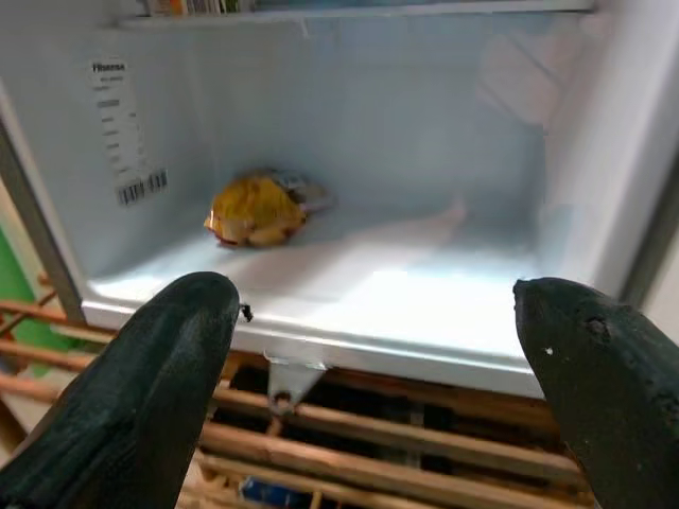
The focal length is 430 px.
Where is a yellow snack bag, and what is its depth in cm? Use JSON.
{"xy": [258, 210], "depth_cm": 38.1}
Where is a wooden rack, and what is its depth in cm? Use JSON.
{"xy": [382, 423], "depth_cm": 27.5}
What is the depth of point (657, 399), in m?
0.06
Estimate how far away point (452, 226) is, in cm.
40.2
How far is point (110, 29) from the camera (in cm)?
33.9
